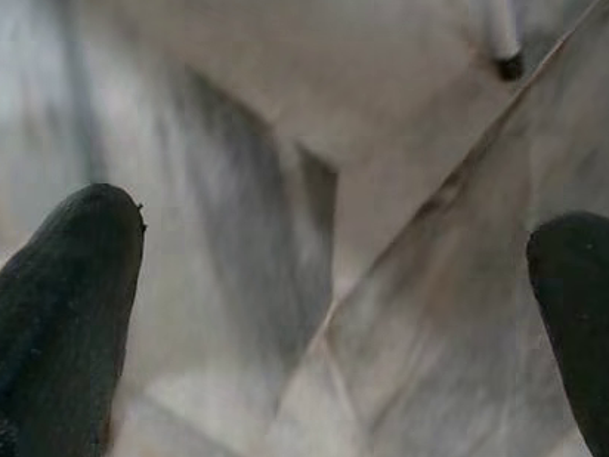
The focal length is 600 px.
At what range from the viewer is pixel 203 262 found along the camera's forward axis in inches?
25.13

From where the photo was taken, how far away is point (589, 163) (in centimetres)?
78.2

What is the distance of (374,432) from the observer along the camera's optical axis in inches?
27.15

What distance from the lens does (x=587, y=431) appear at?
0.085m

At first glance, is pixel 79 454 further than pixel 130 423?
No

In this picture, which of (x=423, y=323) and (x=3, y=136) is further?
(x=423, y=323)

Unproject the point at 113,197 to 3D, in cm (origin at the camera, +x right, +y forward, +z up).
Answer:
(-3.1, 9.5, 0.5)

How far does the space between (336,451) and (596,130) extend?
0.525 meters

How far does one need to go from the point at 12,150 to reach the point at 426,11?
48.2 cm

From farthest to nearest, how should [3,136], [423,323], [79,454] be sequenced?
[423,323], [3,136], [79,454]

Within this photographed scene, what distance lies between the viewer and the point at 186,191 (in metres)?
0.631

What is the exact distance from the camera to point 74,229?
7.9 centimetres

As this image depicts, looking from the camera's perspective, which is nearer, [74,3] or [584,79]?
[74,3]

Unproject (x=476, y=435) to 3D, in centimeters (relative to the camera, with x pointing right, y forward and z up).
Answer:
(20.0, 71.6, -24.2)

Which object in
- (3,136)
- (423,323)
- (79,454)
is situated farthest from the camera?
(423,323)

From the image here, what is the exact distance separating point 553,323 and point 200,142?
22.35 inches

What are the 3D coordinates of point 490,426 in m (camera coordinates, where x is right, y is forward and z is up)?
(0.217, 0.718, -0.232)

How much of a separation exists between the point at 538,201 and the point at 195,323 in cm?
43.7

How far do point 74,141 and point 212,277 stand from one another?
8.00 inches

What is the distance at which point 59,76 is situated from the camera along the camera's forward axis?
602mm

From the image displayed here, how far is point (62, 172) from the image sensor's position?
1.988 feet

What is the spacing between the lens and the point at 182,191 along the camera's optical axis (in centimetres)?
63.0

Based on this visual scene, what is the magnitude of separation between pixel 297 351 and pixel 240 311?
0.079m
